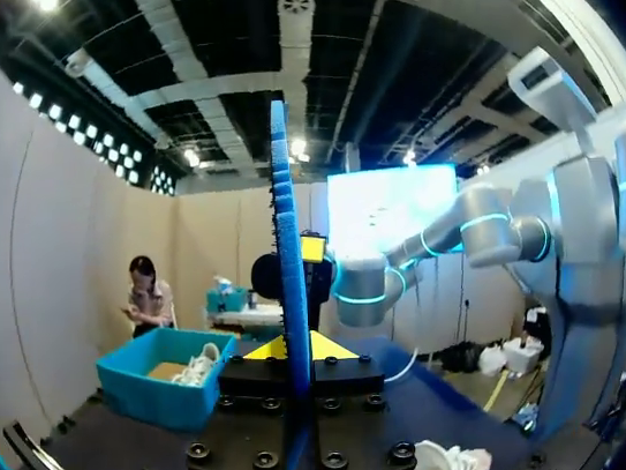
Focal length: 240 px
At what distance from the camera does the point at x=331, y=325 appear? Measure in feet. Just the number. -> 7.5
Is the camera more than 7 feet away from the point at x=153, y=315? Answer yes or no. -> No
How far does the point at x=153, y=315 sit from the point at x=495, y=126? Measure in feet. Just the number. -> 22.9
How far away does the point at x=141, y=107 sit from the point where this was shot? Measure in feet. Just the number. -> 12.0
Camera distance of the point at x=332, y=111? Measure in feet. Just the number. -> 15.2
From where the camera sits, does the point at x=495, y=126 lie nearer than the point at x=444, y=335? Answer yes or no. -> No
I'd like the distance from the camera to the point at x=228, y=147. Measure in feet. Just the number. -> 18.5
